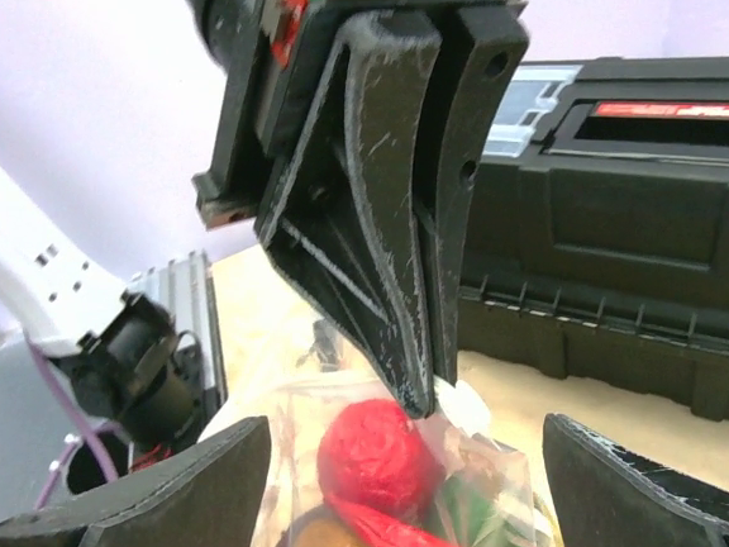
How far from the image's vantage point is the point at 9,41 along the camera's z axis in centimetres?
59.5

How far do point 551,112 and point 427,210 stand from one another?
0.877 ft

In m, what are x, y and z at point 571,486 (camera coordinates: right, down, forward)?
(0.045, 0.046, 0.114)

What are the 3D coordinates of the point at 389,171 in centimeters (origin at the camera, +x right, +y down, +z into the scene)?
(0.7, -2.6, 14.2)

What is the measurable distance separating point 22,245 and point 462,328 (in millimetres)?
339

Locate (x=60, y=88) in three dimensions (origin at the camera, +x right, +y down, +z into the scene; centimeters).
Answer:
(-33.0, -20.2, 63.0)

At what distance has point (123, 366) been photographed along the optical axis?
44.1cm

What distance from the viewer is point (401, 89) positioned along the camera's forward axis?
0.128 m

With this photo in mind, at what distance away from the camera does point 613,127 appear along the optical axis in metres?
0.359

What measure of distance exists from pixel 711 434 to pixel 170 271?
65.3 centimetres

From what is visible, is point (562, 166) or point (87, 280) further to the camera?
point (87, 280)

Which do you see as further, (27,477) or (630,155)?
(27,477)

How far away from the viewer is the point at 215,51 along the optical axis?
0.593 feet

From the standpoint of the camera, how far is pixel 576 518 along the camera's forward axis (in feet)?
0.361

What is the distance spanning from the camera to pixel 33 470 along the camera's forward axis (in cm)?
54.8

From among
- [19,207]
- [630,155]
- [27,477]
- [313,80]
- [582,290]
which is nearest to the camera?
[313,80]

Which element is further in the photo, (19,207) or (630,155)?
(19,207)

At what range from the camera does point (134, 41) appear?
62.3 cm

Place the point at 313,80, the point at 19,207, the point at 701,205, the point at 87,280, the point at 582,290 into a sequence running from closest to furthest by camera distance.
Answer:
the point at 313,80
the point at 701,205
the point at 582,290
the point at 19,207
the point at 87,280

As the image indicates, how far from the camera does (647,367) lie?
1.268 feet

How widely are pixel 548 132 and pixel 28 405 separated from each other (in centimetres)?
61.1

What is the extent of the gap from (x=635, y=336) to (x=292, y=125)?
282 mm

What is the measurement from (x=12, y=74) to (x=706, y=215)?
669 mm
